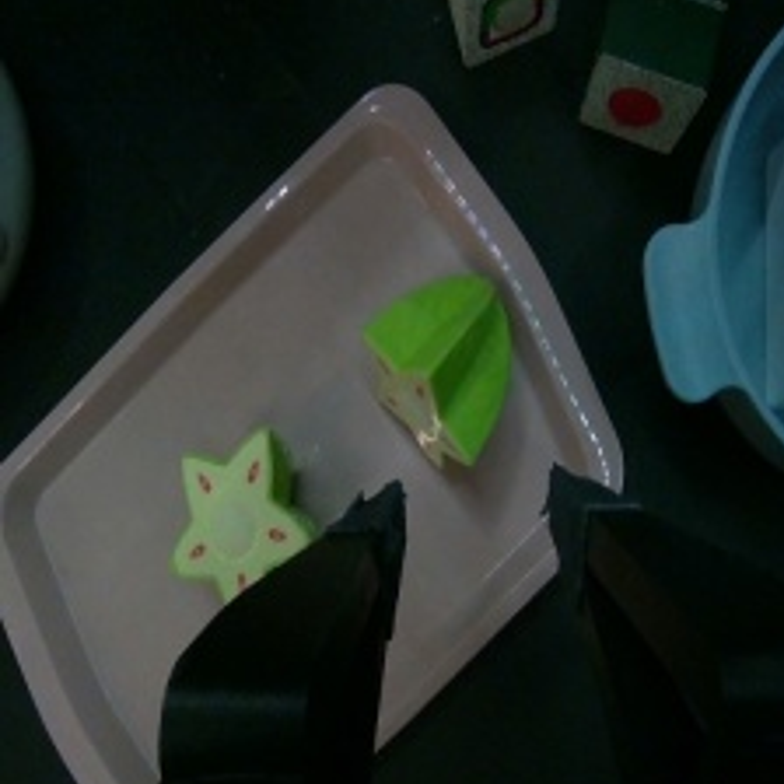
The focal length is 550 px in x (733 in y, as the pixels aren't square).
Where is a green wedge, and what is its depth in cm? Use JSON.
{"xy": [449, 358], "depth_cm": 16.8}
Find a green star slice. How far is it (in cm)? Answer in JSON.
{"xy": [239, 516], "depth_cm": 17.4}
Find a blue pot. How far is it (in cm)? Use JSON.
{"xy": [684, 313], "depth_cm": 15.3}
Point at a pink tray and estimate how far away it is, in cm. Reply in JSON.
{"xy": [141, 691], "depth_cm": 20.3}
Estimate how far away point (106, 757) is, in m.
0.20
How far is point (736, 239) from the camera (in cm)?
19.3
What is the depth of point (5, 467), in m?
0.20
